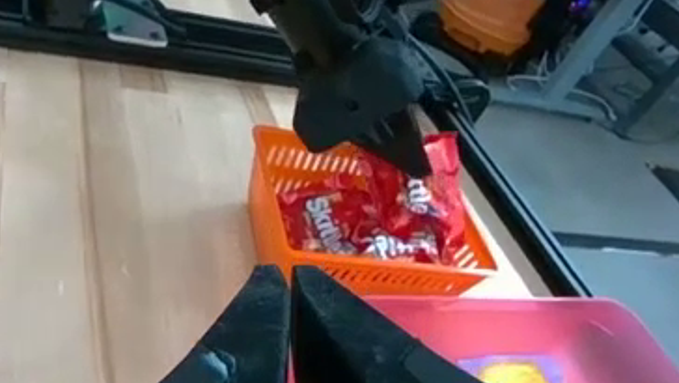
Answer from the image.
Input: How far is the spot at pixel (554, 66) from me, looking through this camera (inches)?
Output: about 119.4 inches
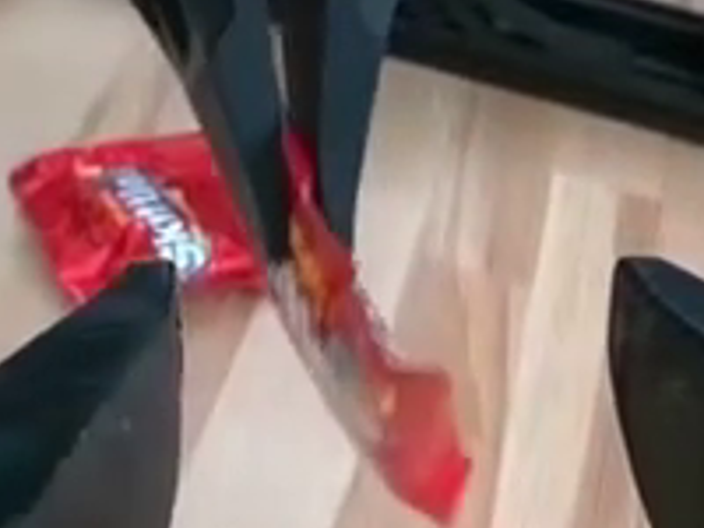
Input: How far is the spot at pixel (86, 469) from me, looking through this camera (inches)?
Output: about 2.8 inches
